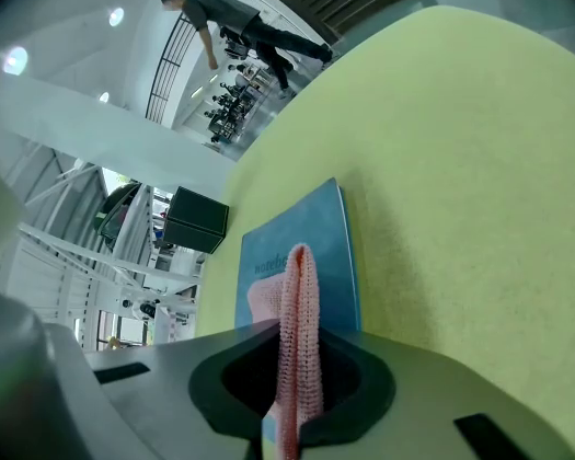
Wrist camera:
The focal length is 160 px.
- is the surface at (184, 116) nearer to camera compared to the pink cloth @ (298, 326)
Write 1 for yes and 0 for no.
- 0
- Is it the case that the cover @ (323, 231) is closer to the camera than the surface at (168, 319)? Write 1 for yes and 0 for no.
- 1
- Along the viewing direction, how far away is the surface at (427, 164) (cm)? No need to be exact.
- 8 cm
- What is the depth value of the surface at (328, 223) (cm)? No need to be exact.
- 11 cm
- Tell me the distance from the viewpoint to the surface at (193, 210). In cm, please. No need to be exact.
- 30 cm
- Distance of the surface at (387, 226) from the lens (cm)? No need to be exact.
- 9 cm
